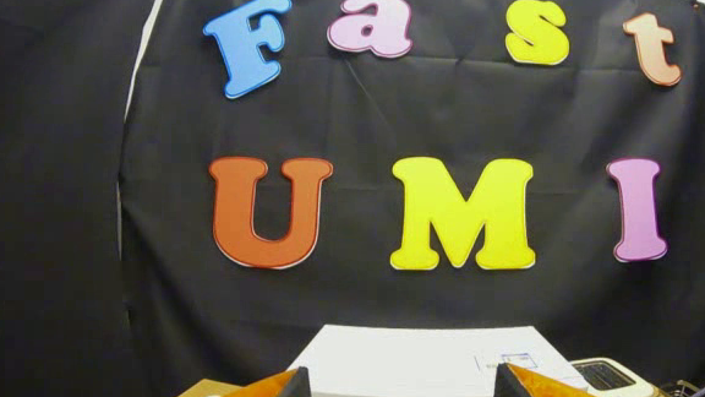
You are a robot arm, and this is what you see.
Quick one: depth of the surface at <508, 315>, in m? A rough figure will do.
The surface at <508, 315> appears at a camera distance of 0.78 m.
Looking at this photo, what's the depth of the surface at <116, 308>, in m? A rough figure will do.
The surface at <116, 308> has a depth from the camera of 0.90 m.
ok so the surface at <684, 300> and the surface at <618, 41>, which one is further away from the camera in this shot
Out of the surface at <684, 300> and the surface at <618, 41>, the one further from the camera is the surface at <618, 41>.
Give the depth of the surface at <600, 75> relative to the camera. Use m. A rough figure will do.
The surface at <600, 75> lies at roughly 0.81 m from the camera.
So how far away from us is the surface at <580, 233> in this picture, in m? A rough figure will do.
In camera coordinates, the surface at <580, 233> has a depth of 0.77 m.
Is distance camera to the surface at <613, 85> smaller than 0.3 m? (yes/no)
No.
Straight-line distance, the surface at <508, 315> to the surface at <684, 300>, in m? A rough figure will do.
The distance from the surface at <508, 315> to the surface at <684, 300> is 0.48 m.
